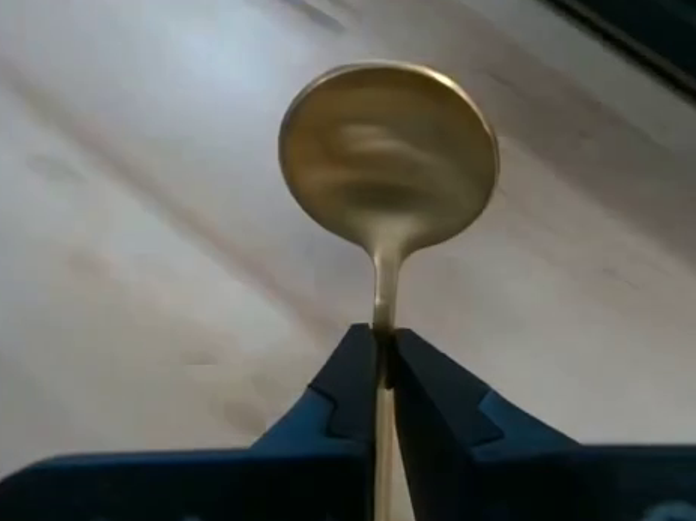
**whether point x=430, y=74 is farther from the viewer than point x=227, y=189
Write 1 for yes and 0 for no.**
0

**whether point x=650, y=89 is farther from the viewer than point x=190, y=240
Write 1 for yes and 0 for no.**
0

**whether point x=335, y=340 is farther from the viewer than point x=161, y=401
Write 1 for yes and 0 for no.**
0

